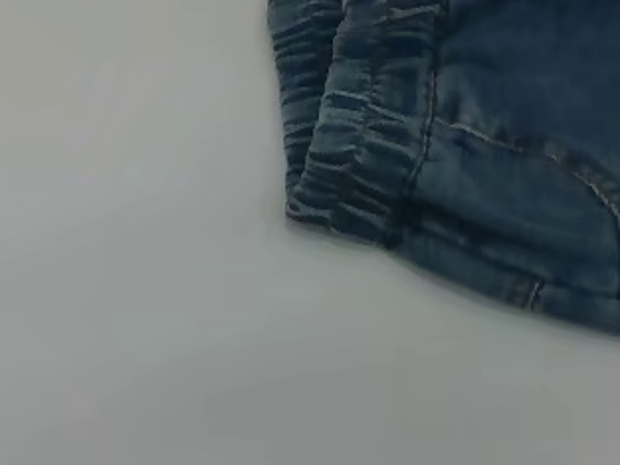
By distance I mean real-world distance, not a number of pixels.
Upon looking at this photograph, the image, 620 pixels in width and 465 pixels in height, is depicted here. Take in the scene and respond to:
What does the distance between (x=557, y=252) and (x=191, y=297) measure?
0.445 feet

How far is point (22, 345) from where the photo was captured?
17.61 inches

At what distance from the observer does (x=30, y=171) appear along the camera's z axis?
1.610ft

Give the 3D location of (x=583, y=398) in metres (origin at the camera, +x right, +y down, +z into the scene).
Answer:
(0.095, 0.058, 0.416)

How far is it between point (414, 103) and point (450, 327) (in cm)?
8.6

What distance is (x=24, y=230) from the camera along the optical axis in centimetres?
47.5

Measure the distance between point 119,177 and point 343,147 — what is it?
10.1cm

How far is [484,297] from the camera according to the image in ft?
1.442

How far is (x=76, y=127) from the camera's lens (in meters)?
0.501

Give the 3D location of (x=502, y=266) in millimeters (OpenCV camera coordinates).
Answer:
(69, 12, 432)

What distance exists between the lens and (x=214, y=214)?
0.472 meters

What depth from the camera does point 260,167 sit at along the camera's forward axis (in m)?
0.483

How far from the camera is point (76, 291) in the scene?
18.03 inches

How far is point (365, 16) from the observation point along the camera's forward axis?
474mm

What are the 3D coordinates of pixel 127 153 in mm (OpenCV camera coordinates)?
(-73, -32, 492)

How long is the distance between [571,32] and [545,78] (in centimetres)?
2.3

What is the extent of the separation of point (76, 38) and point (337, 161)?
15.3cm

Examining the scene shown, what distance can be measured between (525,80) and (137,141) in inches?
6.15
